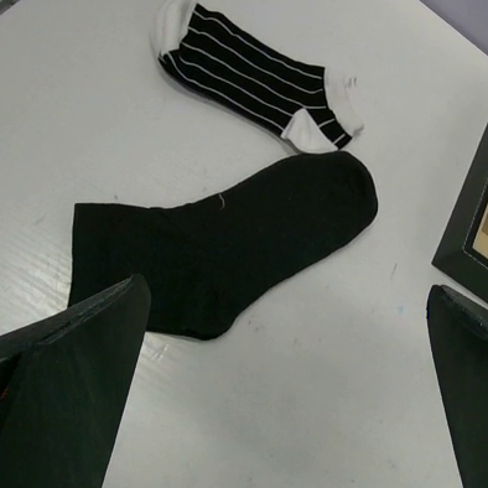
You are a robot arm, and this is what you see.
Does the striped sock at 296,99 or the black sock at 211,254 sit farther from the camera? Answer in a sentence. In this photo, of the striped sock at 296,99 and the black sock at 211,254, the more distant one is the striped sock.
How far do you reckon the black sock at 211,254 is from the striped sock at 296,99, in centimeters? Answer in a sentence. The distance from the black sock at 211,254 to the striped sock at 296,99 is 16.4 cm.
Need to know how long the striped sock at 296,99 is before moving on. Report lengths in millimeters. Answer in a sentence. Measured end to end, the striped sock at 296,99 is approximately 193 mm.
